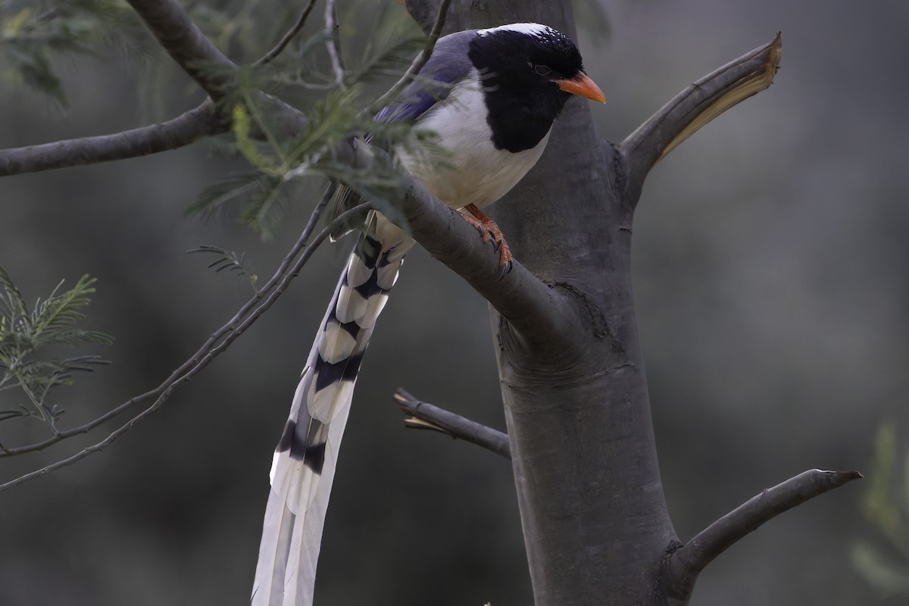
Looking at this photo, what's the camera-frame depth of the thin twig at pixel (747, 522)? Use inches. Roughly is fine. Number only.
28
